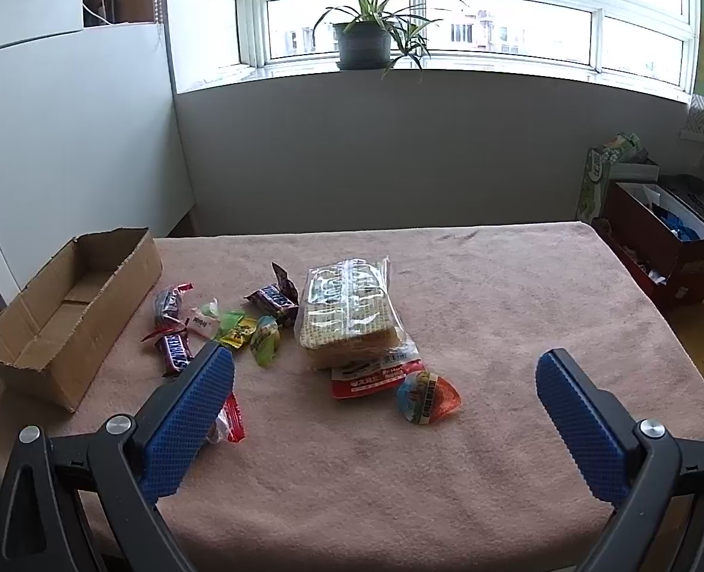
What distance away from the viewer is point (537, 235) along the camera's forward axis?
0.462 m

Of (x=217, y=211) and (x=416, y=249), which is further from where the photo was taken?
(x=217, y=211)

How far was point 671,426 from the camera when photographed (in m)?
0.204

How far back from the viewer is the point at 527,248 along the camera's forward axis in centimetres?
44.0

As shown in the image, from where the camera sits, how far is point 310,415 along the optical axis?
28.1 centimetres

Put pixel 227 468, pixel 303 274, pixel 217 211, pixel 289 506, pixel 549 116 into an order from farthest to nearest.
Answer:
pixel 217 211, pixel 549 116, pixel 303 274, pixel 227 468, pixel 289 506

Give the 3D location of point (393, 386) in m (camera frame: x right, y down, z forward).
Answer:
(0.033, 0.084, 0.296)

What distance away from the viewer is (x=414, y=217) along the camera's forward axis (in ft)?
3.150

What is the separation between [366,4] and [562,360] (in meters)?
0.871

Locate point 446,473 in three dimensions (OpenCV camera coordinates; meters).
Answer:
(0.063, 0.134, 0.228)

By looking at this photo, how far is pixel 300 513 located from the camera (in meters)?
0.214

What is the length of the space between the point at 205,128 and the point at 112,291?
0.652 metres

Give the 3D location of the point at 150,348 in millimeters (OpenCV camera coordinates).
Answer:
(-214, 71, 345)

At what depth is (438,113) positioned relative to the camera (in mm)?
789

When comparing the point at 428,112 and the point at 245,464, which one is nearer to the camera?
the point at 245,464

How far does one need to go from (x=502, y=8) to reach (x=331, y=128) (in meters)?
1.118

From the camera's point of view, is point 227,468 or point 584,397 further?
point 227,468

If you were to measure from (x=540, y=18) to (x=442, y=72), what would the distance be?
1.023 metres

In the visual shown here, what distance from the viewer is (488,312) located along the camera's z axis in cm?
35.8

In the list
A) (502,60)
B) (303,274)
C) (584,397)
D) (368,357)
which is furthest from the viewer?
(502,60)

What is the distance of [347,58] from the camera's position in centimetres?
74.3

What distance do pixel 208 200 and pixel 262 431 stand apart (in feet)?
2.769

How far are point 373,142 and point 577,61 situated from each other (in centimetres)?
128.5
